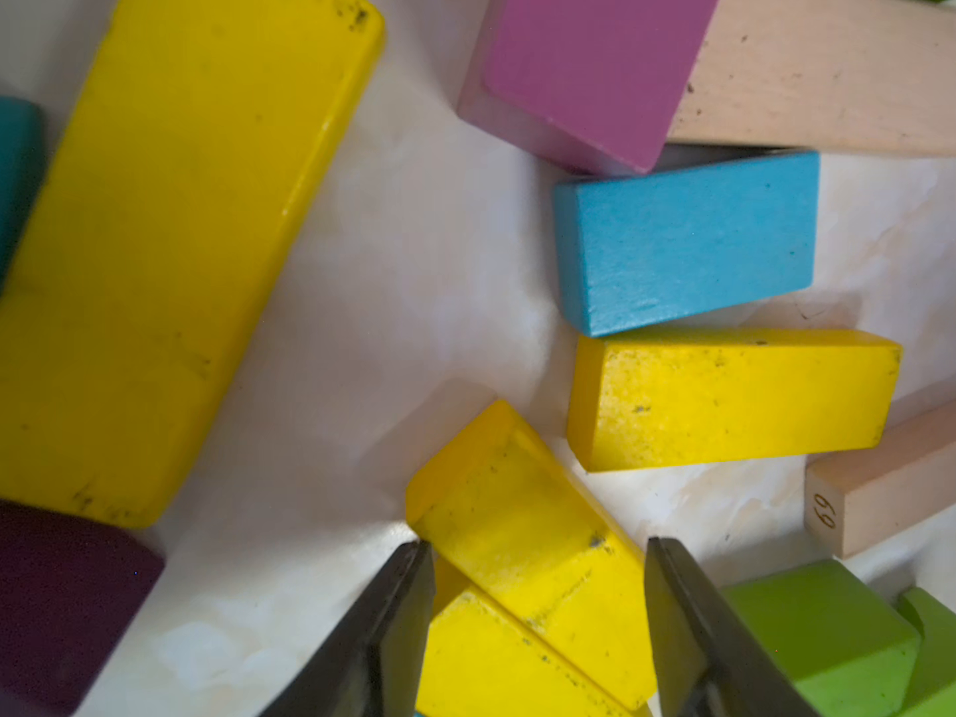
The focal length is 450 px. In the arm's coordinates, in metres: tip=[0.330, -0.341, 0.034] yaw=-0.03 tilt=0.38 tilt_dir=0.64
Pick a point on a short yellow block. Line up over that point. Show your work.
Short yellow block: at (682, 395)
Spot straight below the gripper: (525, 543)
Offset right in the image ≈ 0.038 m
Offset up in the image ≈ 0.029 m
Image right, in the arm's axes = (cos(yaw), sin(yaw)) = (cos(-0.03), sin(-0.03)) = (1.000, -0.030)
Image up, in the arm's axes = (-sin(yaw), cos(yaw)) = (0.030, 1.000)
Move = offset right · image right + offset up · image up = 0.038 · (1.000, -0.030) + 0.029 · (0.030, 1.000) = (0.039, 0.028) m
Goal = tip + move = (0.330, -0.341) + (0.039, 0.028) = (0.369, -0.313) m
Length of the move = √(0.039² + 0.028²) = 0.048 m
Lined up to begin with (within 0.02 m)? 0.048 ≥ 0.02, so no
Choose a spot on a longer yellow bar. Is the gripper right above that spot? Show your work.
Longer yellow bar: at (239, 49)
Spot straight below the gripper: (525, 543)
Offset right in the image ≈ -0.044 m
Offset up in the image ≈ 0.092 m
Image right, in the arm's axes = (cos(yaw), sin(yaw)) = (cos(-0.03), sin(-0.03)) = (1.000, -0.030)
Image up, in the arm's axes = (-sin(yaw), cos(yaw)) = (0.030, 1.000)
Move = offset right · image right + offset up · image up = -0.044 · (1.000, -0.030) + 0.092 · (0.030, 1.000) = (-0.041, 0.093) m
Goal = tip + move = (0.330, -0.341) + (-0.041, 0.093) = (0.289, -0.248) m
Length of the move = √((-0.041)² + 0.093²) = 0.102 m
Lined up (within 0.02 m)? 0.102 ≥ 0.02, so no
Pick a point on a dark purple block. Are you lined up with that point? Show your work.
Dark purple block: at (18, 603)
Spot straight below the gripper: (525, 543)
Offset right in the image ≈ -0.081 m
Offset up in the image ≈ 0.019 m, ignoring height (the point only appears below the landing spot because of the viewpoint)
Image right, in the arm's axes = (cos(yaw), sin(yaw)) = (cos(-0.03), sin(-0.03)) = (1.000, -0.030)
Image up, in the arm's axes = (-sin(yaw), cos(yaw)) = (0.030, 1.000)
Move = offset right · image right + offset up · image up = -0.081 · (1.000, -0.030) + 0.019 · (0.030, 1.000) = (-0.080, 0.021) m
Goal = tip + move = (0.330, -0.341) + (-0.080, 0.021) = (0.250, -0.320) m
Length of the move = √((-0.080)² + 0.021²) = 0.083 m
Lined up (within 0.02 m)? 0.083 ≥ 0.02, so no
